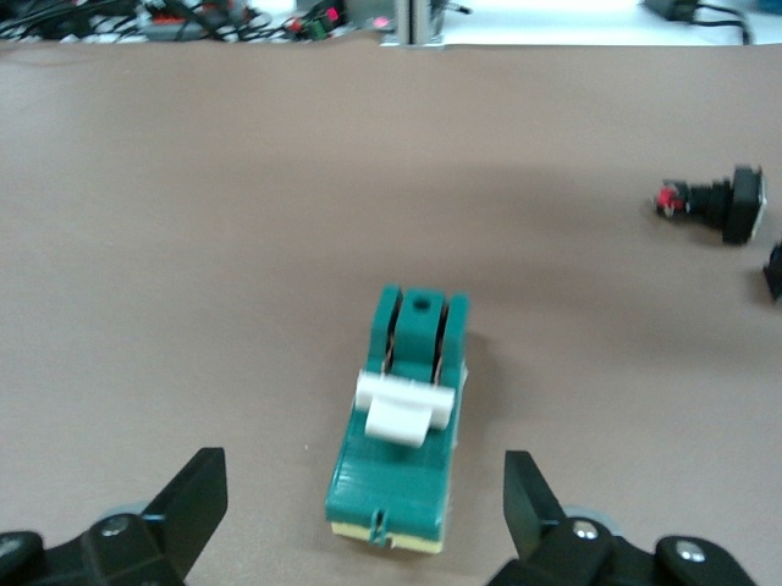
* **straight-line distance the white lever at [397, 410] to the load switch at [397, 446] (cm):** 1.5
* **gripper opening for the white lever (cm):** 2.4
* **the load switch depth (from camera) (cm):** 18.5
